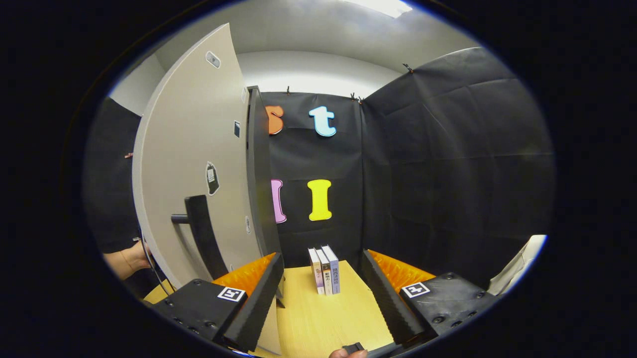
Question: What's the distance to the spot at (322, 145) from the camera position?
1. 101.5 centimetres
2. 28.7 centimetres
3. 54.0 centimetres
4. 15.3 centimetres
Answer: 1

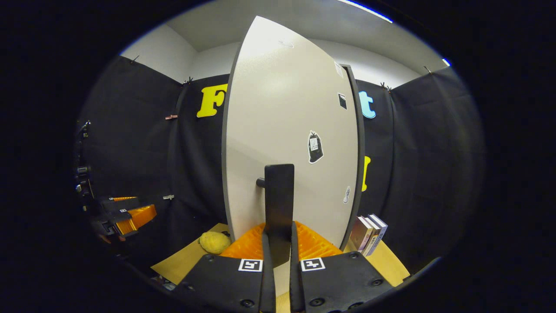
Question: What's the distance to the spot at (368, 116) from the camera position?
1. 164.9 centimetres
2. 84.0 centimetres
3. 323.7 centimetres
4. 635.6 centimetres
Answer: 2

